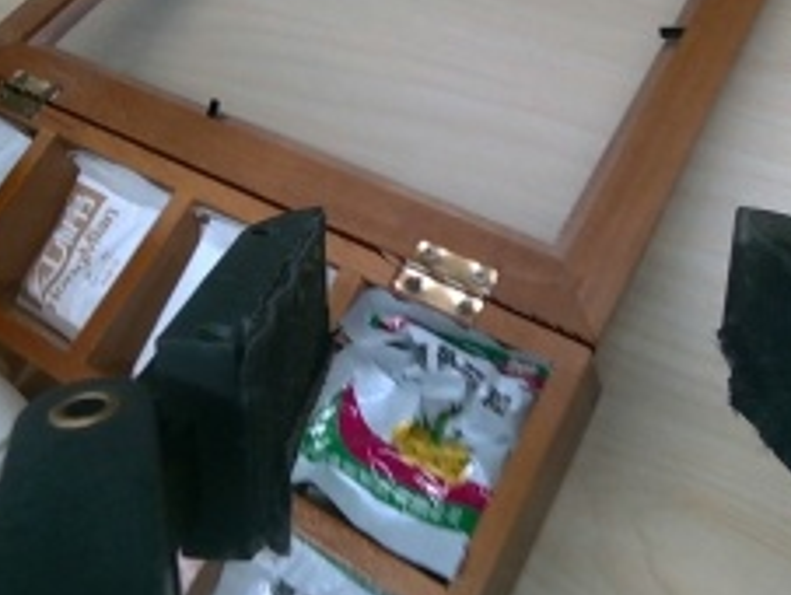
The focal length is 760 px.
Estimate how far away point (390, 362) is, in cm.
19.9
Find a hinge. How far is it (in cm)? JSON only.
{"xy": [449, 281], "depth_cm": 19.9}
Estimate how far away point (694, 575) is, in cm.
20.5
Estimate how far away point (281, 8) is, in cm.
32.4
